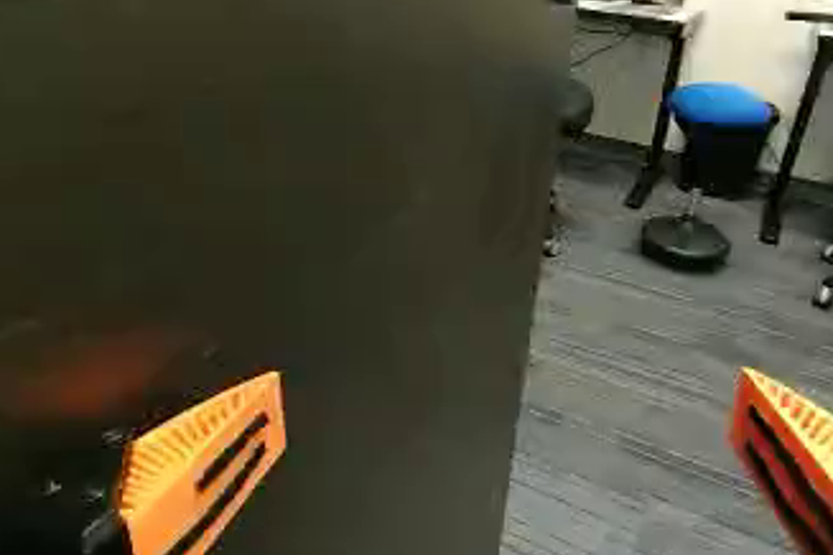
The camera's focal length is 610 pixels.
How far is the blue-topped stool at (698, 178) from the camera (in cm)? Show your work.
Real size ≈ 61.8 cm
Edges: (667, 264), (732, 85)
Size in pixels = √((732 − 667)² + (264 − 85)²) = 190 px
Depth = focal length × real size / size in pixels = 610 × 61.8 / 190 = 198.4 cm
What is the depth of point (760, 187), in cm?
284.0
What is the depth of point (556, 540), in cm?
112.8
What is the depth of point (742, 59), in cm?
263.3
